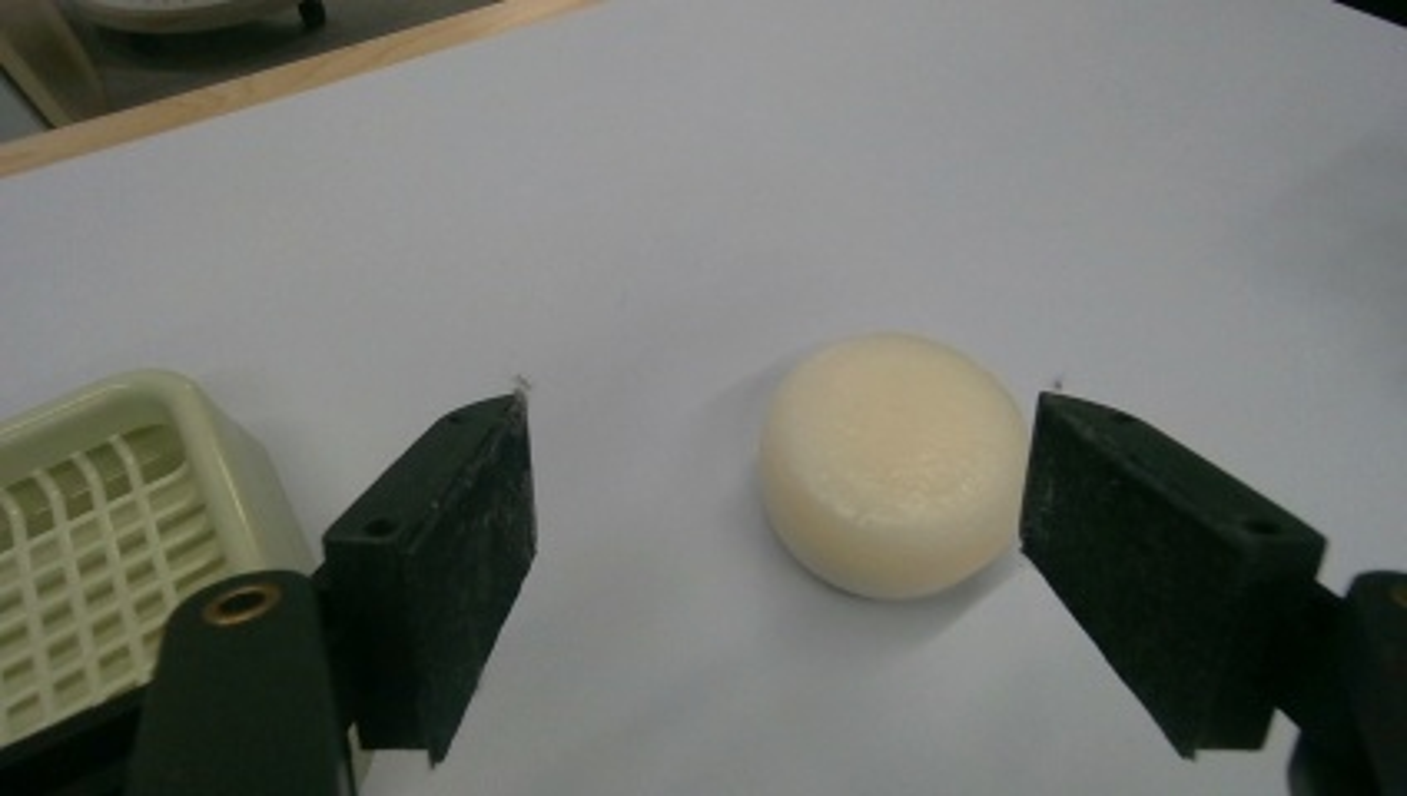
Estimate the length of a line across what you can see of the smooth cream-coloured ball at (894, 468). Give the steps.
Real size ≈ 6.4 cm
Endpoints: (894, 336), (894, 598)
Apparent size = 598 - 336 = 262 px
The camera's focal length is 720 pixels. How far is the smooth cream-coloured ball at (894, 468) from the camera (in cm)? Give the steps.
Depth = focal length × real size / apparent size = 720 × 6.4 / 262 = 17.6 cm
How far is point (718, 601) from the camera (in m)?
0.179
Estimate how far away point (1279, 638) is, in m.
0.066
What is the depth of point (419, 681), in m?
0.067
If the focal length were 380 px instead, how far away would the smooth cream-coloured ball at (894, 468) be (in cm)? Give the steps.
Depth = focal length × real size / apparent size = 380 × 6.4 / 262 = 9.3 cm
